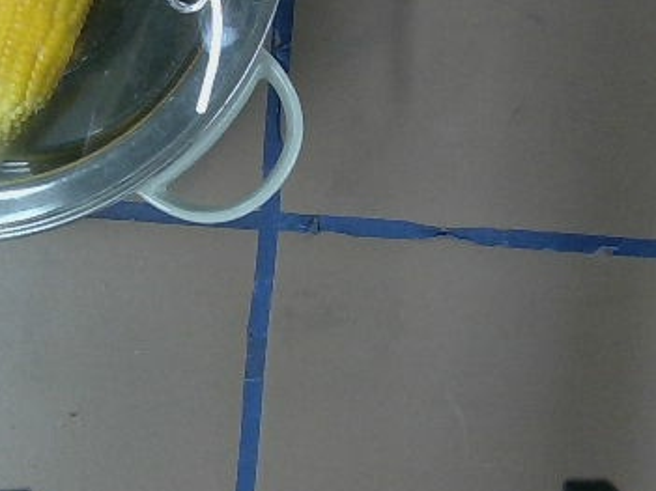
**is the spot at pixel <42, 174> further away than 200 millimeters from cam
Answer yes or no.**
yes

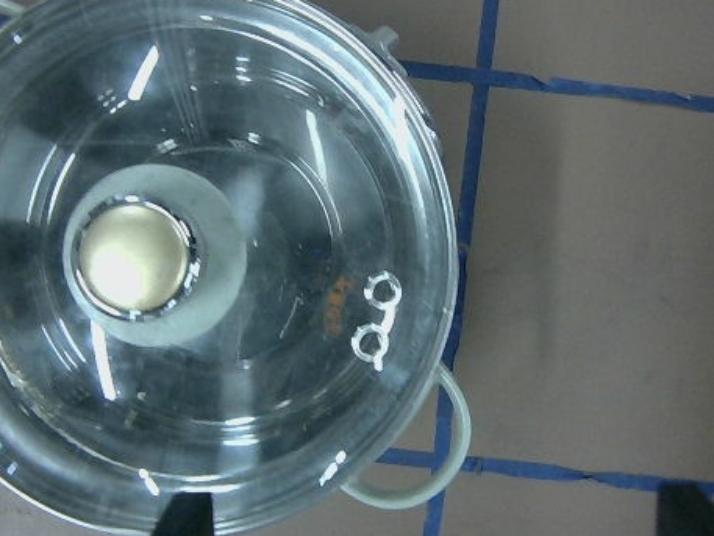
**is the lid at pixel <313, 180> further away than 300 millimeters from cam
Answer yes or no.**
yes

